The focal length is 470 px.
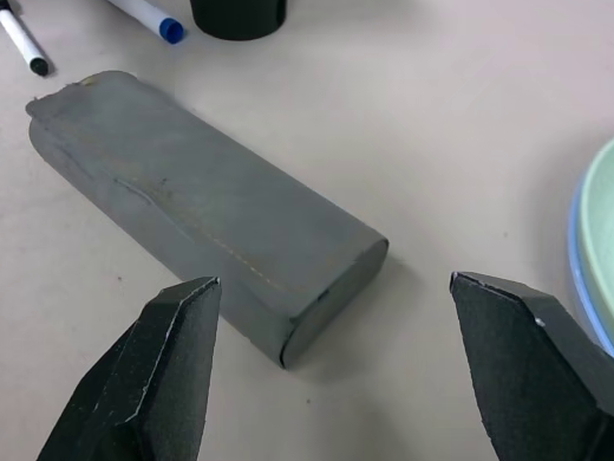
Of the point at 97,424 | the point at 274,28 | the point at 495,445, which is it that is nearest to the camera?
the point at 97,424

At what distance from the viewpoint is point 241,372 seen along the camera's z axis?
99mm

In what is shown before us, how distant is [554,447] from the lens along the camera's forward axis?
0.064m

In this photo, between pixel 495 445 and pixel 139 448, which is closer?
pixel 139 448

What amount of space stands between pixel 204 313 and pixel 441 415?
49 millimetres

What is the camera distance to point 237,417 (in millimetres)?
89

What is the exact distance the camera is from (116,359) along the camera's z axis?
0.205 ft

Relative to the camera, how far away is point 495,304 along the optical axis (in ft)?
0.264

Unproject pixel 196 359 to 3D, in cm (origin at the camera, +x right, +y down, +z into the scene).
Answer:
(-1.9, 2.3, 8.0)

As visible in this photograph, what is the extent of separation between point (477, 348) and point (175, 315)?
0.055 m

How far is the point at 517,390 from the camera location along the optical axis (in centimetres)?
7.2

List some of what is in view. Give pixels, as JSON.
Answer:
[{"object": "blue cap", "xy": [172, 31]}]

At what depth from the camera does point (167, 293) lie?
8.7 centimetres

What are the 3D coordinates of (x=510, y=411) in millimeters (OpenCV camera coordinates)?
(32, 29, 74)

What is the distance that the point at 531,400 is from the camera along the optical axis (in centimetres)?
6.8

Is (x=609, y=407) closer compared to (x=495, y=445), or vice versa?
(x=609, y=407)

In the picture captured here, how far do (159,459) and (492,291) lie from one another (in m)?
0.060
